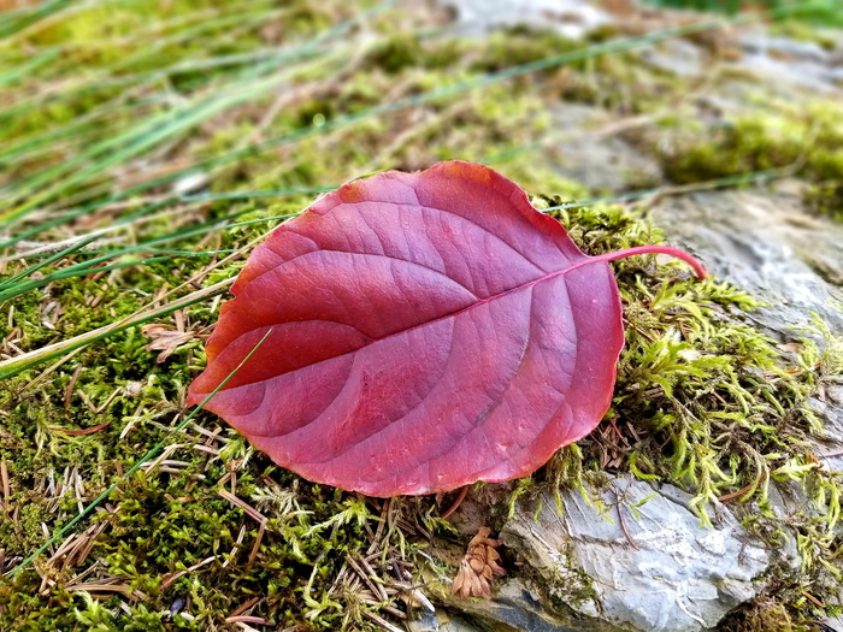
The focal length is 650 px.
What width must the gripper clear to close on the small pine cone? 0.3 inches
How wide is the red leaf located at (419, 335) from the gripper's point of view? 2.1 inches
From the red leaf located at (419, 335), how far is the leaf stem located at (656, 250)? 1.9 inches
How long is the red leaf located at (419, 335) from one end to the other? 3.5 inches
